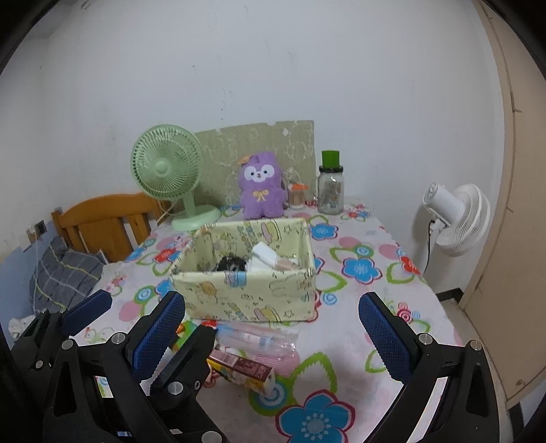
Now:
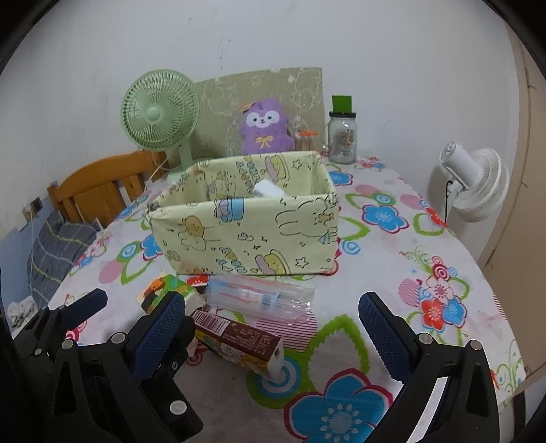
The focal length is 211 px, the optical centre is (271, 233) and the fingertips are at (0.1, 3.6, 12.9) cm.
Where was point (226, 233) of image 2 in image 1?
[232, 294]
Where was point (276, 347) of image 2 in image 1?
[269, 373]
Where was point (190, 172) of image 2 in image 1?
[199, 233]
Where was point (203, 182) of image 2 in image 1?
[209, 241]
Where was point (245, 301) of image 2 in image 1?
[247, 342]
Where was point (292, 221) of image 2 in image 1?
[281, 287]
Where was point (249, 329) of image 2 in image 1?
[251, 362]
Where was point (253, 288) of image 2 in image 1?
[252, 332]
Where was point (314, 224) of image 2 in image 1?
[297, 289]
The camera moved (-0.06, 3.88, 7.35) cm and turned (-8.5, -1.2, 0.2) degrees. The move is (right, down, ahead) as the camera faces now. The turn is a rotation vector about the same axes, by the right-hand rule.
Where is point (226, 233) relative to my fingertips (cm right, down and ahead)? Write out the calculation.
In image 1: (232, 294)
Lens distortion: too large to triangulate
Depth by eye: about 19.6 cm
Right of the camera = (x - centre x) * depth / focal length = (226 - 271) * 19.6 / 211 = -4.2 cm
Down from the camera = (y - centre y) * depth / focal length = (233 - 233) * 19.6 / 211 = 0.0 cm
From the fingertips = (right, down, depth) - fingertips = (-4.2, 0.0, 19.6) - (0.1, 3.6, 12.9) = (-4.3, -3.6, 6.7) cm
Would closing now pinch that exact spot? no
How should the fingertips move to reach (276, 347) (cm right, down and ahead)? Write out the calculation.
In image 1: (269, 373)
Lens distortion: too large to triangulate
Depth by eye: about 12.1 cm
Right of the camera: about 0.3 cm
Down from the camera: about 7.3 cm
From the fingertips = (right, down, depth) - fingertips = (0.3, 7.3, 12.1) - (0.1, 3.6, 12.9) = (0.2, 3.7, -0.8) cm
Would closing now pinch that exact spot? no
